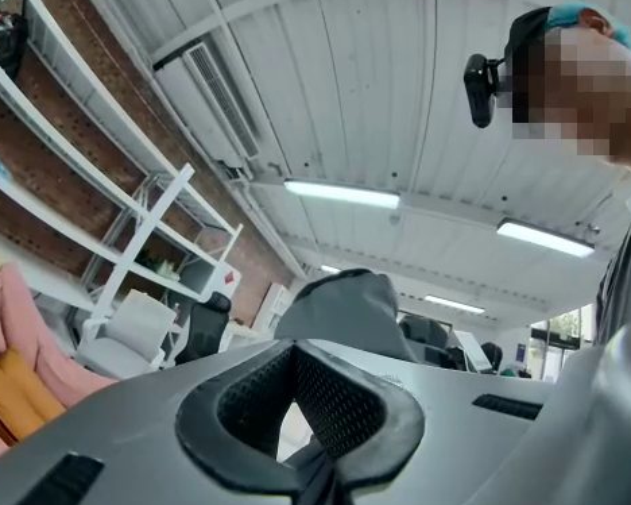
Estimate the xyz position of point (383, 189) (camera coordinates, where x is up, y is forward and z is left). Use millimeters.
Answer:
(598, 1906, -667)

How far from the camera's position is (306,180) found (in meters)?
2.150

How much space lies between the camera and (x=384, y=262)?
13.130ft

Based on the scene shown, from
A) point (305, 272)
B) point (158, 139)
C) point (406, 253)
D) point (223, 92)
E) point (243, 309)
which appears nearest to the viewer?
point (223, 92)

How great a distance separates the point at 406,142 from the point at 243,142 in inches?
66.19

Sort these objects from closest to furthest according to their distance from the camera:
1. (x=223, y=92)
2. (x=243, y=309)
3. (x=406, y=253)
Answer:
(x=223, y=92), (x=406, y=253), (x=243, y=309)

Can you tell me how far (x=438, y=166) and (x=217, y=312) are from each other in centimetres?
269.7

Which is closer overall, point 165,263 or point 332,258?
point 165,263

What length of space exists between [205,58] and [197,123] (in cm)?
77.7

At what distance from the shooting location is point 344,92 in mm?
1444

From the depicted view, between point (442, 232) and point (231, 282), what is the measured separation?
9.826ft

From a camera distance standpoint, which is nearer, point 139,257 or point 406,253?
point 139,257

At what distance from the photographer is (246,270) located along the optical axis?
3.970 m

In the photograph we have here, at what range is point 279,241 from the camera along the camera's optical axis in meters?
3.981

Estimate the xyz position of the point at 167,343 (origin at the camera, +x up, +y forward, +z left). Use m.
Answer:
(-1.106, 1.919, 1.689)

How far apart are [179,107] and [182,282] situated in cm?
210.9

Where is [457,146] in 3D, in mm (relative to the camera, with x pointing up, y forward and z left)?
(901, 1518, -1279)

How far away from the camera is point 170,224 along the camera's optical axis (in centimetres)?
215.1

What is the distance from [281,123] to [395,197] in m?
1.408

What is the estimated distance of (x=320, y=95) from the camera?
4.997ft

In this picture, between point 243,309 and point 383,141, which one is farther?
point 243,309

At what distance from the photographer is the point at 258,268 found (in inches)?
171.68

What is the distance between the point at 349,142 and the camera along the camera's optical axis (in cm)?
191.1
